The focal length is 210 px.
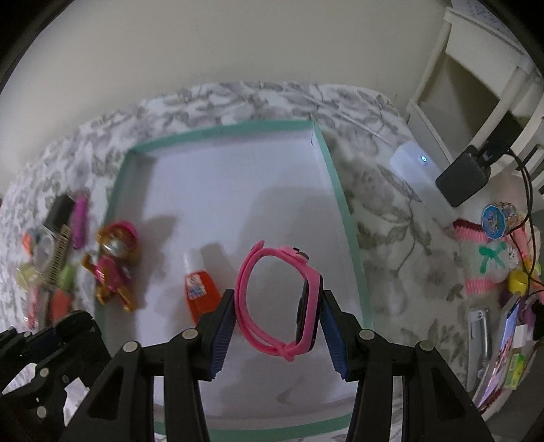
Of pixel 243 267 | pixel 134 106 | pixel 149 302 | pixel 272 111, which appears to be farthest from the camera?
pixel 134 106

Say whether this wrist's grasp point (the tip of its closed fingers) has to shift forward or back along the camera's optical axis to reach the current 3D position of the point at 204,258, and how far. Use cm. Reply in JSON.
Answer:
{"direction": "forward", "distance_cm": 4.4}

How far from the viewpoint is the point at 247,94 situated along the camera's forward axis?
0.271 meters

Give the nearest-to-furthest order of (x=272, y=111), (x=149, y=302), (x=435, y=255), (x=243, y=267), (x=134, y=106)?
(x=243, y=267) → (x=149, y=302) → (x=435, y=255) → (x=272, y=111) → (x=134, y=106)

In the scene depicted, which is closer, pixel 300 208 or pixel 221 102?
pixel 300 208

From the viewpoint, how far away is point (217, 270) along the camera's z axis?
0.170 metres

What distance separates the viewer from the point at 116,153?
8.86 inches

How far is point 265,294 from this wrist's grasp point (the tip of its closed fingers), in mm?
37

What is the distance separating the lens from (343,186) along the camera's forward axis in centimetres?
20.8

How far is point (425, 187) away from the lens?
196mm

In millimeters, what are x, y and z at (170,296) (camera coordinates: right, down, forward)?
(-91, 49, 161)

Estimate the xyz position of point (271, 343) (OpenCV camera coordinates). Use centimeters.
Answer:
(-0.3, 5.7, 10.5)

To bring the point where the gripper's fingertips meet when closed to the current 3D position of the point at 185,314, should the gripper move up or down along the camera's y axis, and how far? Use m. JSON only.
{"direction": "down", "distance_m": 0.026}

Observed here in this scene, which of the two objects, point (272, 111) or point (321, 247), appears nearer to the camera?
point (321, 247)

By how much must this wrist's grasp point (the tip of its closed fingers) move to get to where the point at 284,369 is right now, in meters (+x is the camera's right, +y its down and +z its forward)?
(0.006, 0.065, 0.013)

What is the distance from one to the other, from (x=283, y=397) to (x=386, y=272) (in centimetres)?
14.3

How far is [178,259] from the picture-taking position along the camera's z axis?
0.173 m

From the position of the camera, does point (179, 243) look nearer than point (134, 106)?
Yes

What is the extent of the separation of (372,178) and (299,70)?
10.08 inches

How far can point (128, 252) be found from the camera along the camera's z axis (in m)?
0.151

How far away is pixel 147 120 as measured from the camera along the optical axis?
25.2 cm

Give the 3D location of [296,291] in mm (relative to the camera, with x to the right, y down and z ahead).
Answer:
(17, 42, 166)

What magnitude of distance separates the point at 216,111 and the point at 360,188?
0.743ft

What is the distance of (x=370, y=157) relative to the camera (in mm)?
229

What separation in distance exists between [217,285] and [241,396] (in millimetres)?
96

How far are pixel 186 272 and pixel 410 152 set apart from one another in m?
0.279

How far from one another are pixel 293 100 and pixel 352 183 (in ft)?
0.555
